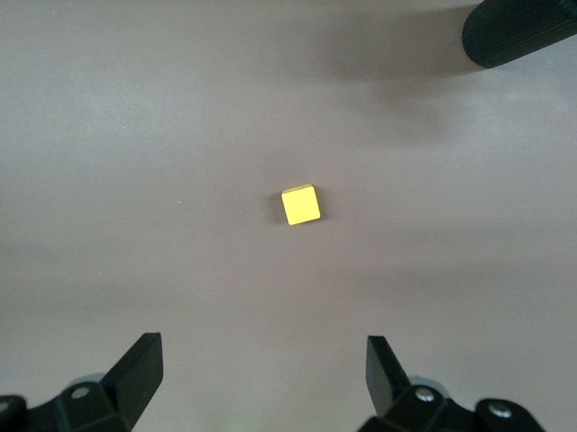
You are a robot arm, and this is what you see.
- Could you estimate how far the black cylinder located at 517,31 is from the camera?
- 40.9 cm
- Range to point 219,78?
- 53.8 cm
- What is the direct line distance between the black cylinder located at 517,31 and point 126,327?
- 72.6 cm
